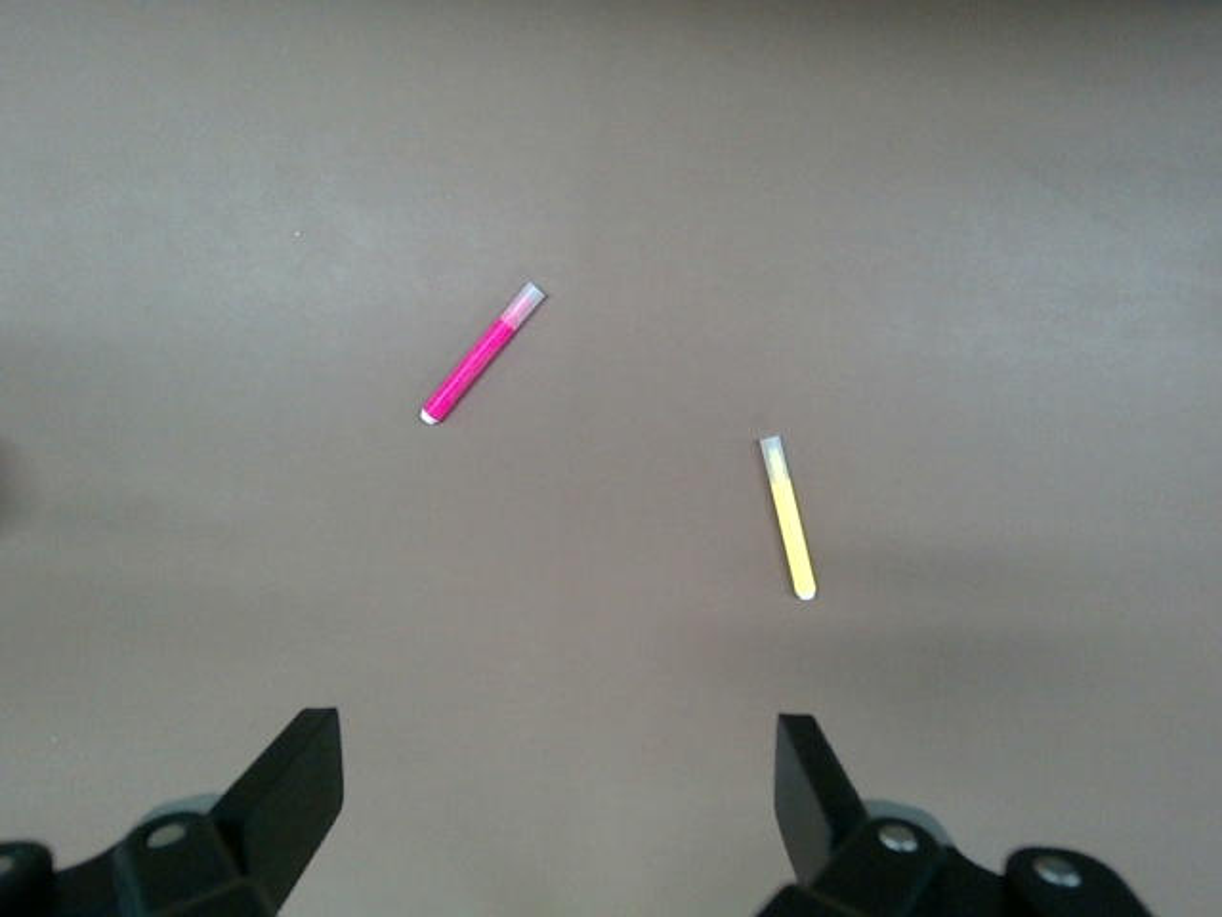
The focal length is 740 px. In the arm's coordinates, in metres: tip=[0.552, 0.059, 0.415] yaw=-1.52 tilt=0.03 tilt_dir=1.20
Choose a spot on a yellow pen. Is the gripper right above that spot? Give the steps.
Yellow pen: pixel (774, 453)
Going straight down, the gripper lands at: (611, 481)
Error right in the picture ≈ 0.127 m
Error up in the picture ≈ 0.022 m
Picture right, in the arm's axes = (cos(yaw), sin(yaw)) = (cos(-1.52), sin(-1.52)) = (0.051, -0.999)
Picture up, in the arm's axes = (-sin(yaw), cos(yaw)) = (0.999, 0.051)
Move = error right × picture right + error up × picture up = 0.127 × (0.051, -0.999) + 0.022 × (0.999, 0.051) = (0.028, -0.126) m
Target = tip + move = (0.552, 0.059) + (0.028, -0.126) = (0.580, -0.067) m
Length of the move = √(0.028² + (-0.126)²) = 0.129 m
Lined up (within 0.02 m)? 0.129 ≥ 0.02, so no
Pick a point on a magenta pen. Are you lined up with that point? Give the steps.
Magenta pen: pixel (503, 329)
Going straight down, the gripper lands at: (611, 481)
Error right in the picture ≈ -0.081 m
Error up in the picture ≈ 0.118 m
Picture right, in the arm's axes = (cos(yaw), sin(yaw)) = (cos(-1.52), sin(-1.52)) = (0.051, -0.999)
Picture up, in the arm's axes = (-sin(yaw), cos(yaw)) = (0.999, 0.051)
Move = error right × picture right + error up × picture up = -0.081 × (0.051, -0.999) + 0.118 × (0.999, 0.051) = (0.114, 0.087) m
Target = tip + move = (0.552, 0.059) + (0.114, 0.087) = (0.666, 0.146) m
Length of the move = √(0.114² + 0.087²) = 0.143 m
Lined up (within 0.02 m)? 0.143 ≥ 0.02, so no
